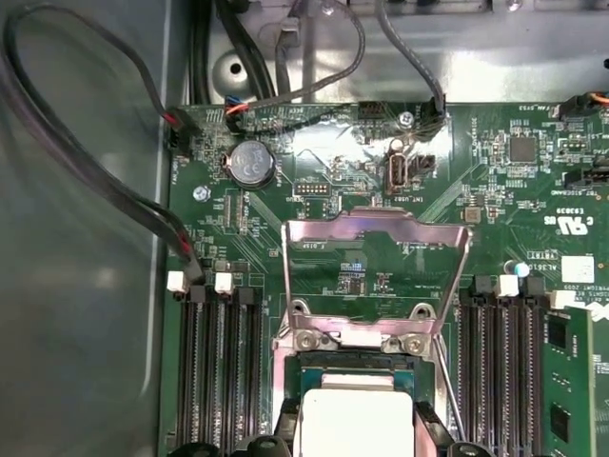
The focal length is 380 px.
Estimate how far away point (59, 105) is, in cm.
11.2
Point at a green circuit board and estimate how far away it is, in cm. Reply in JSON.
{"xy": [501, 156], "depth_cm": 16.9}
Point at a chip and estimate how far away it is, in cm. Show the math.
Pixel: (523, 148)
Endpoints: (509, 149), (535, 149)
Size in the image = 535 − 509 = 26 px
Physical size ≈ 1.1 cm
Depth = focal length × physical size ÷ size in the image = 380 × 1.1 ÷ 26 = 16.1 cm
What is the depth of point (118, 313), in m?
0.145
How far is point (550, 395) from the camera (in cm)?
15.0
